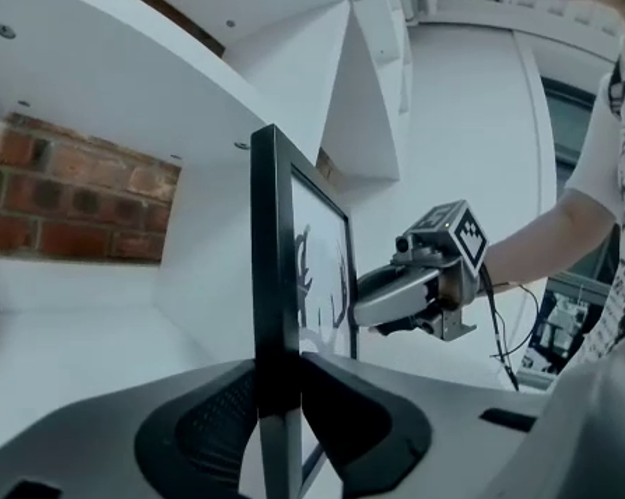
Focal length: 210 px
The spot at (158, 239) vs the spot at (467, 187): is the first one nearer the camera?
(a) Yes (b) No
a
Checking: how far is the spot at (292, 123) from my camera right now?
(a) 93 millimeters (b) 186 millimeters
b
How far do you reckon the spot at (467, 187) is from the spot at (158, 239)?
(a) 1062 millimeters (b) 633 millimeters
a
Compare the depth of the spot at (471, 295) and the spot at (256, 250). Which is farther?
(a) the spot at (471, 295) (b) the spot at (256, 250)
a
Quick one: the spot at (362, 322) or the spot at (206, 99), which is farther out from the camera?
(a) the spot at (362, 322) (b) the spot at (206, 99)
a
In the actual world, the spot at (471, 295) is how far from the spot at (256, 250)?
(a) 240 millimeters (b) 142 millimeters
a
